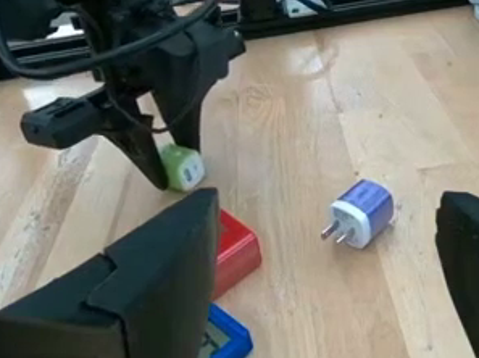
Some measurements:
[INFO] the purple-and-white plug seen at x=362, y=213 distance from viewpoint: 330 mm.
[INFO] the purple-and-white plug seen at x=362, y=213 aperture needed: 43 mm.
